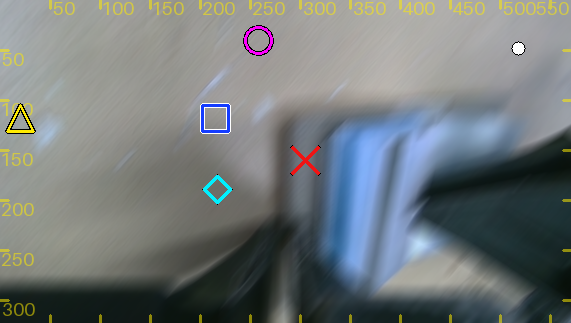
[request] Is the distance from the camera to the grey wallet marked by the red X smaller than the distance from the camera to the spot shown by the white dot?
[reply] Yes
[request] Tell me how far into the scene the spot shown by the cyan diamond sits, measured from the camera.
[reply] 133 mm
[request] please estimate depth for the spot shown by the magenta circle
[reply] 124 mm
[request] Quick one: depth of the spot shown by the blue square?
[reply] 125 mm
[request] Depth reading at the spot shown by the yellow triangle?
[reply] 97 mm
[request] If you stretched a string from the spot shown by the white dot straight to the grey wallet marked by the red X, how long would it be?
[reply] 173 mm
